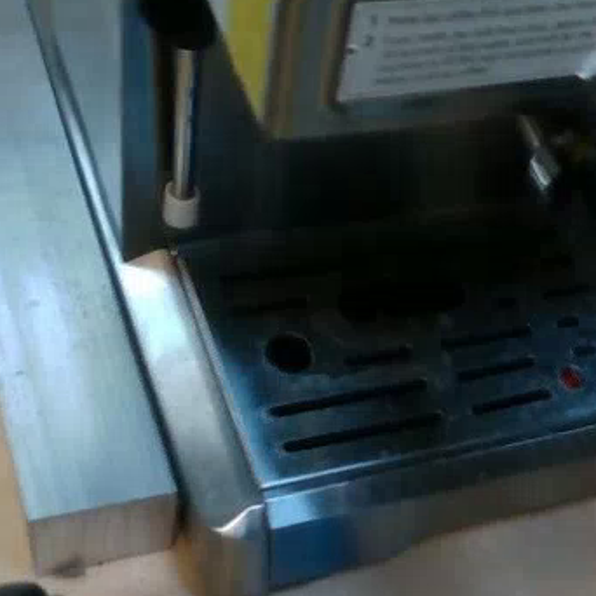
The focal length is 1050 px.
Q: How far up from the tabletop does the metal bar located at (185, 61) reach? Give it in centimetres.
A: 16.0 cm
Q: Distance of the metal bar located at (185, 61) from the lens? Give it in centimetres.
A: 32.3 cm
